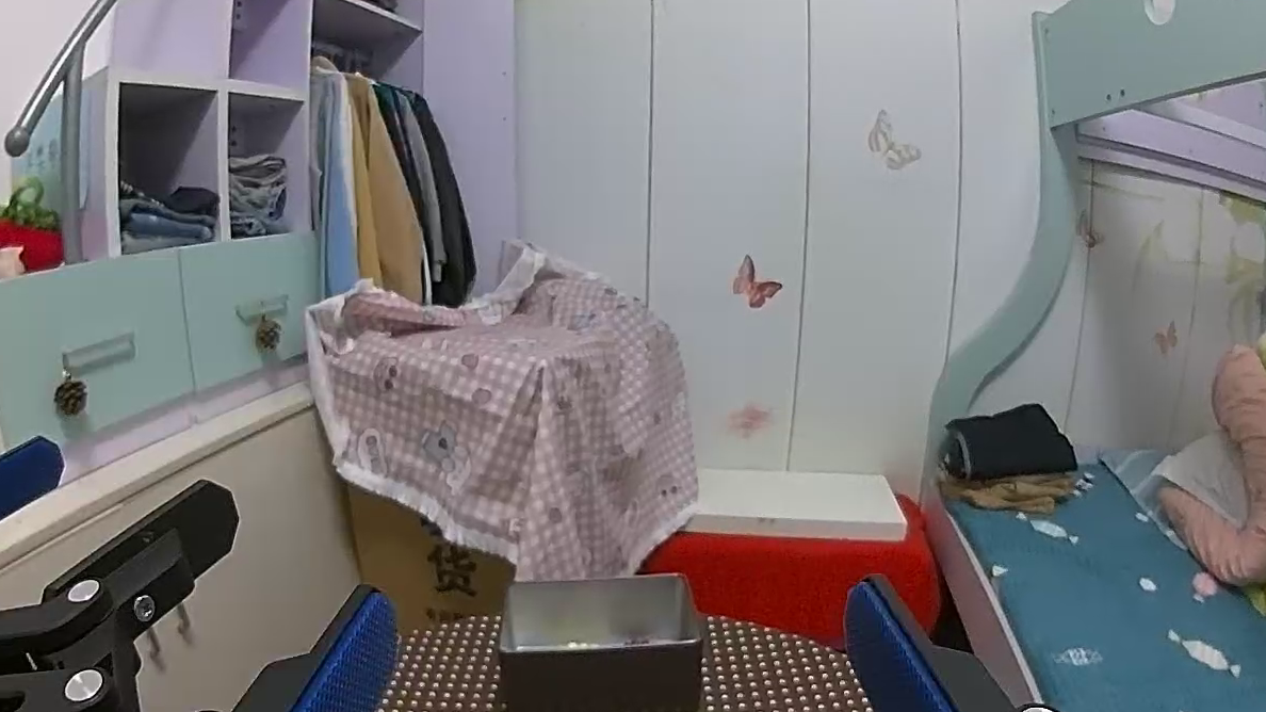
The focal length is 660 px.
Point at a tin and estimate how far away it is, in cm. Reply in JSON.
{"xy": [602, 660], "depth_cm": 43.4}
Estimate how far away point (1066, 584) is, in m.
1.038
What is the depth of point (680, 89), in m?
1.527
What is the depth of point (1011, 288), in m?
1.478
